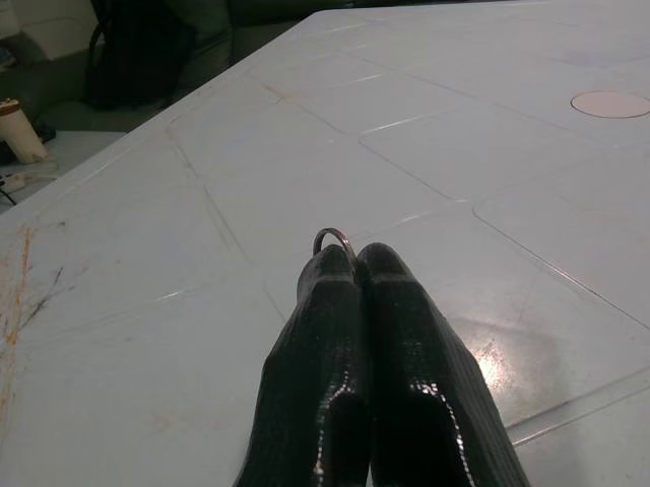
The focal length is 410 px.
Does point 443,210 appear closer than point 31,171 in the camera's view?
Yes

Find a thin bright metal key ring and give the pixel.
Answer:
[334, 238]

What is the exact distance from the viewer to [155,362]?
0.519ft

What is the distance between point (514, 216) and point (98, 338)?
0.196 meters

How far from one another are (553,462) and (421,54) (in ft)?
1.341

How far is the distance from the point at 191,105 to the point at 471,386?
39.7 cm

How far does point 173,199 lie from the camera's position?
25.7cm

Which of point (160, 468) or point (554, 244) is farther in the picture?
point (554, 244)

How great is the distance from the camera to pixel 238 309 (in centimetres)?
17.4

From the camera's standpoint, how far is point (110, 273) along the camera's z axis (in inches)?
8.10

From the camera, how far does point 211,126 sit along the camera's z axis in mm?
345

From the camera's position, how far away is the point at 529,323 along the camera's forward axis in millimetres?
150

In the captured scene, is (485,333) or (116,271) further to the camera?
(116,271)

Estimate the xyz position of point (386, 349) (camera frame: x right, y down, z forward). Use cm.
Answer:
(0.9, 1.7, 6.5)

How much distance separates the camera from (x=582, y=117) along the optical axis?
0.892 feet

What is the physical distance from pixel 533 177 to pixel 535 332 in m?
0.110

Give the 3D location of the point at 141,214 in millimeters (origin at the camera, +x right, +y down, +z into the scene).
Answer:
(-111, -16, 247)

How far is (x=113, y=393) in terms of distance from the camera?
150mm
